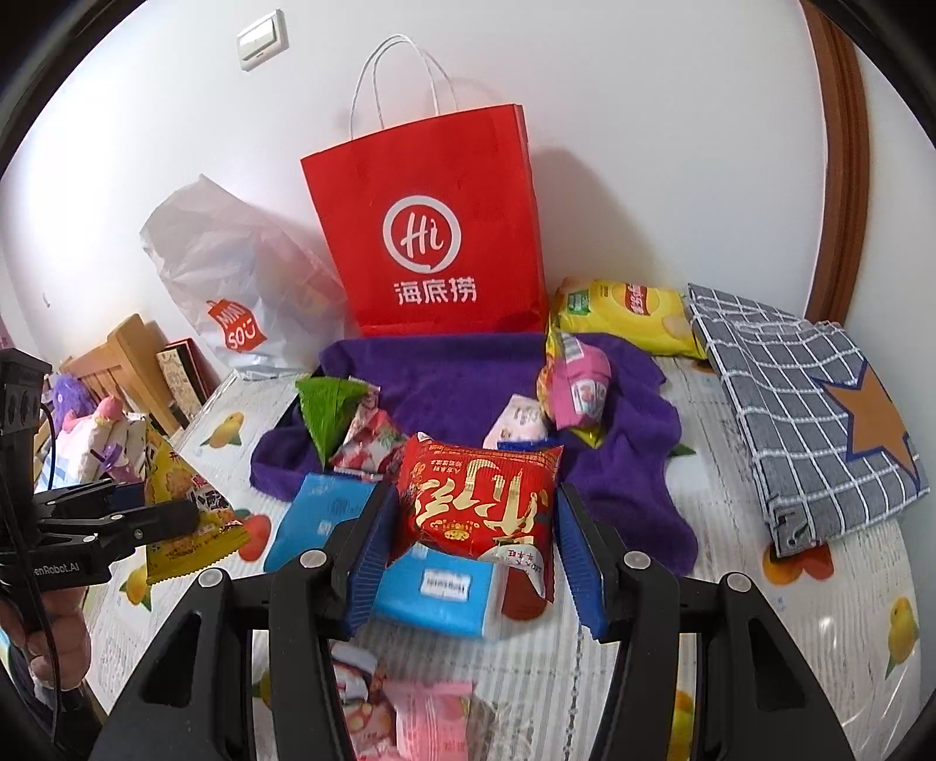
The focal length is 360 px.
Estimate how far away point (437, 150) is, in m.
0.27
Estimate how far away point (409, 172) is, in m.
0.28
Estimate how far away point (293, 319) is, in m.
0.40
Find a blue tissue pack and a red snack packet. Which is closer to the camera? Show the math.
Blue tissue pack: at (436, 592), depth ≈ 17.2 cm
Red snack packet: at (480, 504), depth ≈ 10.3 cm
Compare the depths: 10.3 < 17.2
Closer: red snack packet
